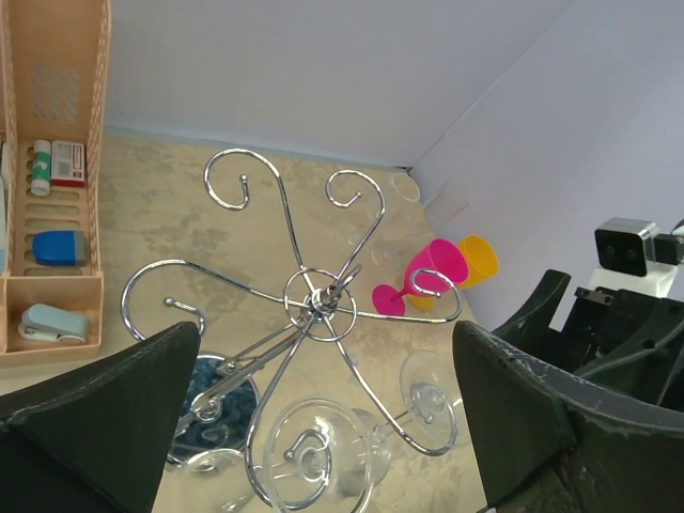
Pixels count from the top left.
1. whether the point at x=441, y=247 is farther from the viewer than the point at x=216, y=441
yes
2. How much distance separates the camera from the point at x=149, y=107 in inches? A rough figure will do.
I'd say 26 inches.
3. Distance of the point at x=595, y=82 from the lens in inches? A rough figure will do.
The camera is 29 inches from the point at x=595, y=82.
4. Depth of the point at x=235, y=223 from the viewer in inches? A rough figure will do.
27 inches or so.
5. I need the actual distance from the point at x=332, y=454 to the point at x=235, y=223, not the on-screen one. Report lengths in inches. A rough figure will do.
It comes to 21 inches.
6. Given the point at x=537, y=70 and the point at x=332, y=454, return the one farther from the camera.
The point at x=537, y=70, by depth.
